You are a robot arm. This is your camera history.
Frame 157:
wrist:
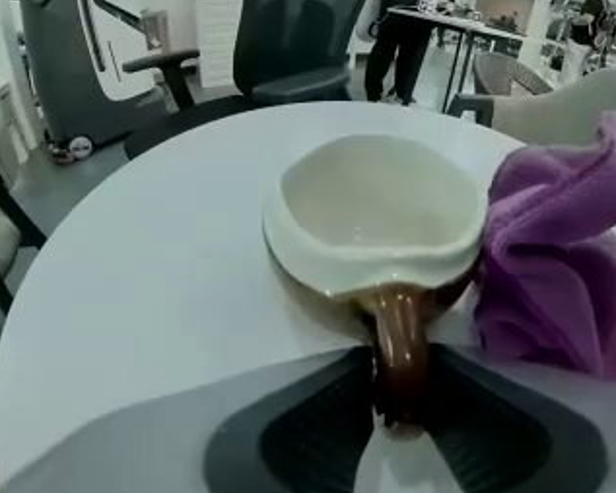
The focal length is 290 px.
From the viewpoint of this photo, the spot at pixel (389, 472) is 10 cm away.
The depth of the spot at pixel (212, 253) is 20 cm.
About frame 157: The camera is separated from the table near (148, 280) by 18 cm.
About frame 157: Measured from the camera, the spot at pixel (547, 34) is 257 cm away.
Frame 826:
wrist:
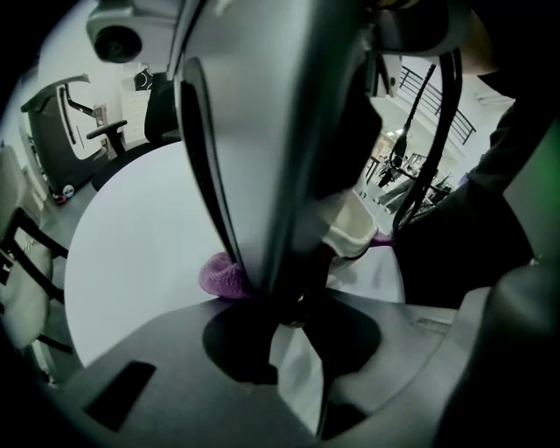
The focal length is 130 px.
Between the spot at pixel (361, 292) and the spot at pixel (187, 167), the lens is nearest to the spot at pixel (361, 292).
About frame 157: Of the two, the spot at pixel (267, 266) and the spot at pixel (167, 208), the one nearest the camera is the spot at pixel (267, 266).
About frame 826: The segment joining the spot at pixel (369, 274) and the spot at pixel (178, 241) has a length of 24 cm.
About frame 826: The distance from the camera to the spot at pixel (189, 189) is 16 cm.
